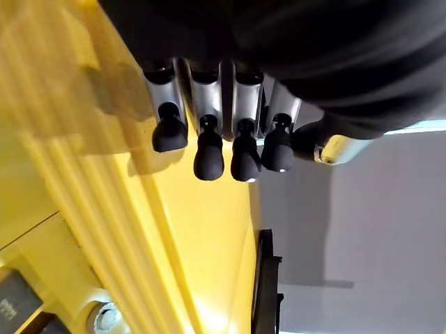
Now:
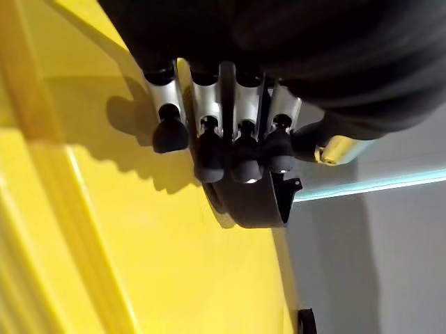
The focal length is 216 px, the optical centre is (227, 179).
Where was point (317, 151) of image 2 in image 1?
on the gripper
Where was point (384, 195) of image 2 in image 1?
hidden
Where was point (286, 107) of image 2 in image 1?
on the gripper
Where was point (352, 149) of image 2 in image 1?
on the gripper
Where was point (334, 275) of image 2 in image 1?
[298, 206]
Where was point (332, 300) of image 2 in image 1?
[292, 226]
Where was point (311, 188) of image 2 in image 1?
hidden
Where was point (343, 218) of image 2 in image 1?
hidden
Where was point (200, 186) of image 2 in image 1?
hidden
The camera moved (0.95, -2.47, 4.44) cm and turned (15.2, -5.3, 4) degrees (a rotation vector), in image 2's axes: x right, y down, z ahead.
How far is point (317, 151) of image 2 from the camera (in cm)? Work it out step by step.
Same point in image 1: it moves with the camera, so can't triangulate
Depth ~ 10.3 cm
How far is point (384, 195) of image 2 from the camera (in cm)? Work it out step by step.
Same point in image 1: hidden, so can't triangulate
Depth ~ 69.8 cm
